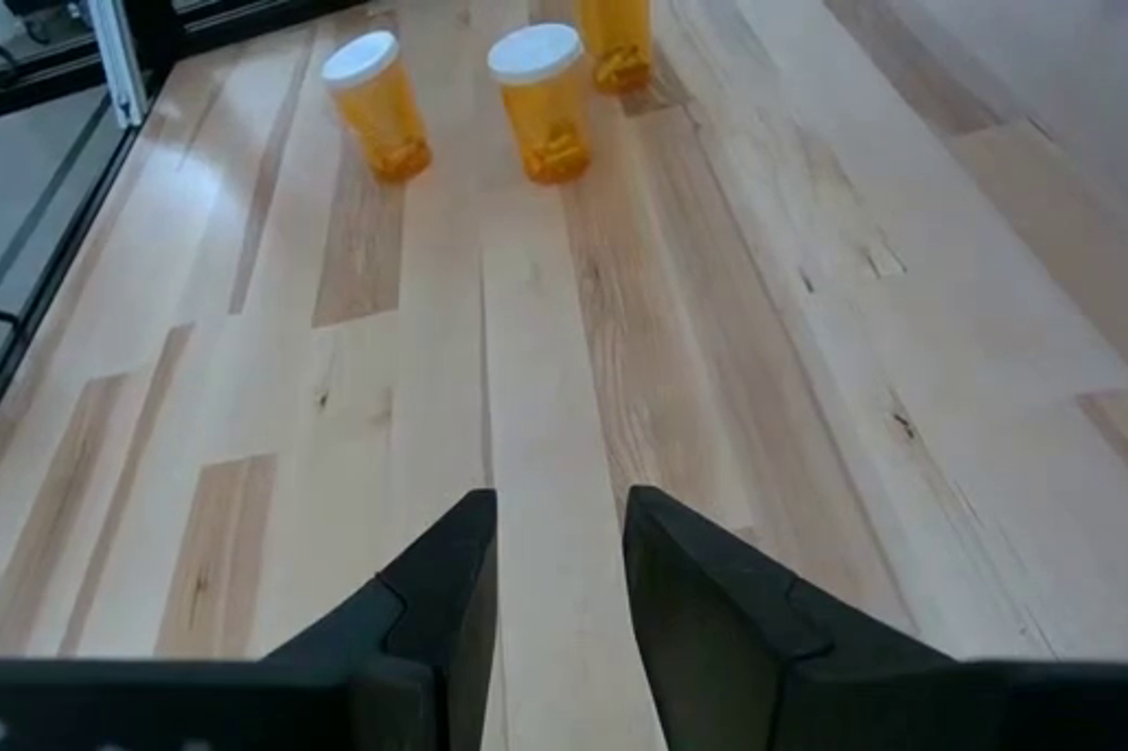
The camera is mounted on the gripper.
Q: If the white cap @ column 537, row 51 should be pushed away from the orange bottle @ column 362, row 73, do the fingers go on its right or left side in the camera image?
A: Left.
Q: Spin the picture a full turn in its own plane. Which side of the white cap @ column 537, row 51 is the orange bottle @ column 362, row 73 on then, left or right?
A: Left.
